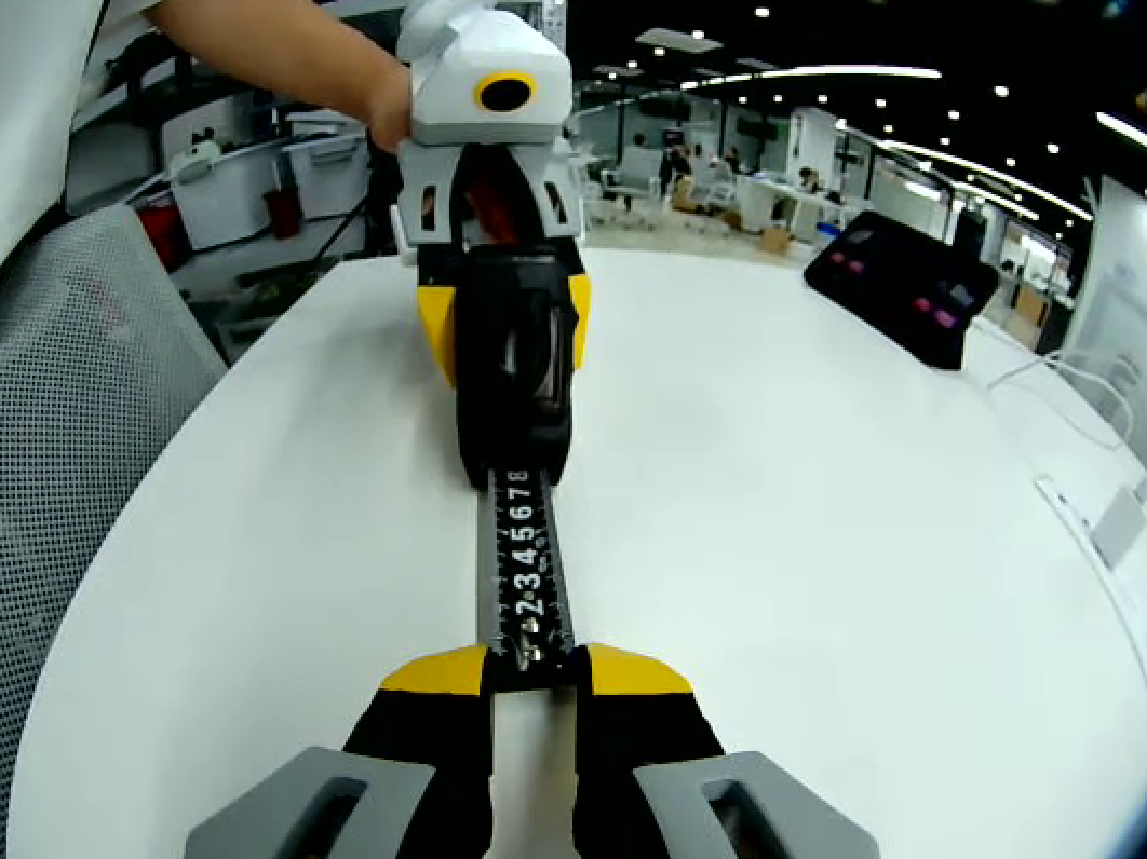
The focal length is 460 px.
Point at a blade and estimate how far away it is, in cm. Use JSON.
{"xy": [523, 624], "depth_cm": 11.5}
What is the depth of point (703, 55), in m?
3.96
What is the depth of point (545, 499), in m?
0.17
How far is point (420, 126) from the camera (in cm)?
17.4
